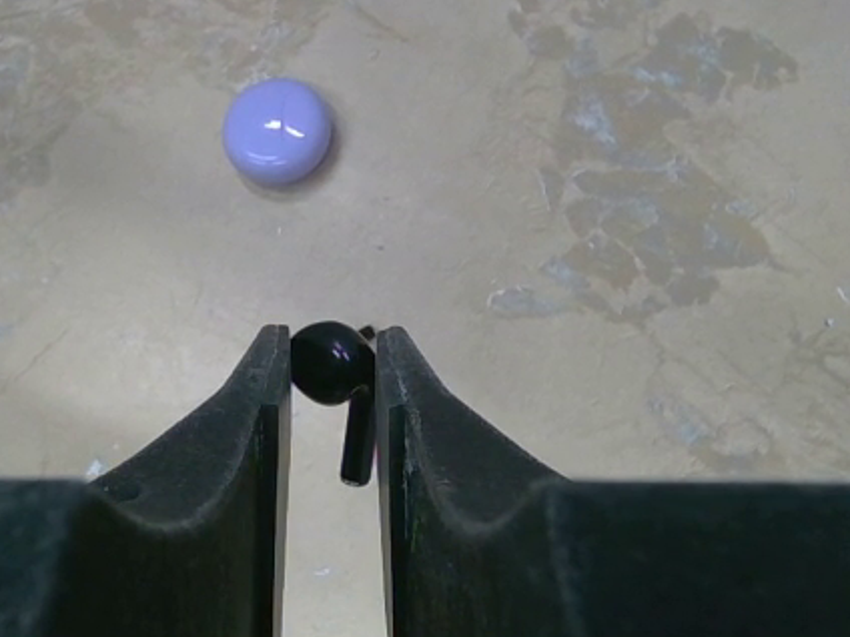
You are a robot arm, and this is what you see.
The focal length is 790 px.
If the image were mirrored left to right before planning, on which side, right or left, would the lavender round puck appear?
right
If pixel size alone were used to judge real size, would that method overestimate or underestimate the lavender round puck relative to the black earbud at x=331, y=355?
underestimate
By the rule that equal-sized things look smaller with distance, which of two equal-sized objects at these positions would seem largest, the lavender round puck or the black earbud at x=331, y=355?
the black earbud
In pixel coordinates where y counts downward from the top row, which of the lavender round puck or the black earbud at x=331, y=355 has the larger y value?
the black earbud
A caption banner slides in from one edge of the photo. From which edge, bottom or top, must it come to cover the black earbud at x=331, y=355 before the lavender round puck?
bottom
